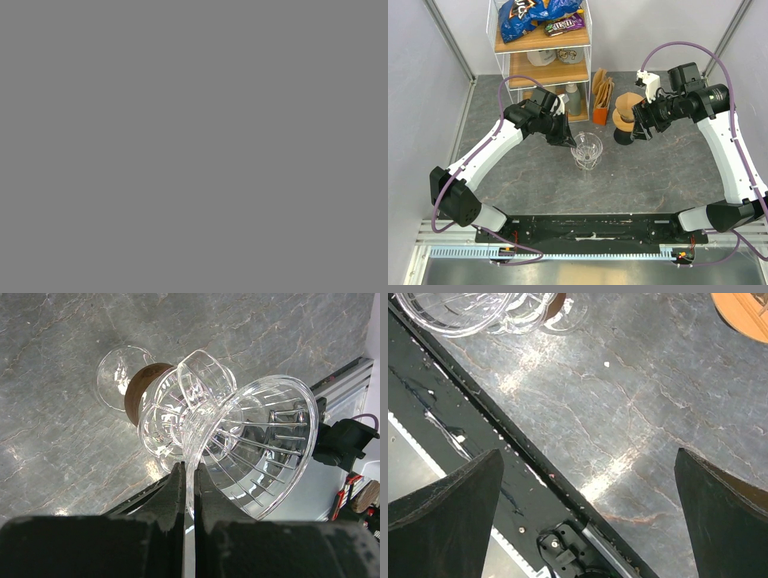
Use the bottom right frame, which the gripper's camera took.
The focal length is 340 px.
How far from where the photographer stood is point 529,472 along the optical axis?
19.37 inches

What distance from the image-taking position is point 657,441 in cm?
42.9

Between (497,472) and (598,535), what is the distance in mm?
372

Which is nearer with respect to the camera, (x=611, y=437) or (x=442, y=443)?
(x=611, y=437)

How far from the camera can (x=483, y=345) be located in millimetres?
468

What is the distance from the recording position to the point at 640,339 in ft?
1.33

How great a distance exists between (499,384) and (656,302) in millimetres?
233

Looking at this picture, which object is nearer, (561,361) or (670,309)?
(670,309)

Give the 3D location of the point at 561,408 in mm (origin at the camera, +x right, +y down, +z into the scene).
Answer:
(-21, -36, 456)

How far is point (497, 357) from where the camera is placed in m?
0.47

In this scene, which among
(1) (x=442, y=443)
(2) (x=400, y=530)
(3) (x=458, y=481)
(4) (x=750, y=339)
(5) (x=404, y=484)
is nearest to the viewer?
(2) (x=400, y=530)

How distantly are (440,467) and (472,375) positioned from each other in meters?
0.15

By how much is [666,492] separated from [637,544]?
86 millimetres

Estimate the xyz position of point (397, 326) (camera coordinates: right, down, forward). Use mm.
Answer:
(-261, -159, 498)

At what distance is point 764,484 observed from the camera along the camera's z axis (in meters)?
0.40

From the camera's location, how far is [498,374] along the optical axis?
18.57 inches

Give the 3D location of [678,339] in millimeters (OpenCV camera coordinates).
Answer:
(118, -112, 393)

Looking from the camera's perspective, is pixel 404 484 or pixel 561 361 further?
pixel 404 484

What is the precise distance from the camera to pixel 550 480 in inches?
19.60

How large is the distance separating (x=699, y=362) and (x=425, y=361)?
378mm

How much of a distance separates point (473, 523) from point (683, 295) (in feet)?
1.18

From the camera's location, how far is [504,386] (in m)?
0.47

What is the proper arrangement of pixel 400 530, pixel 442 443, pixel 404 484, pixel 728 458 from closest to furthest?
1. pixel 400 530
2. pixel 728 458
3. pixel 442 443
4. pixel 404 484
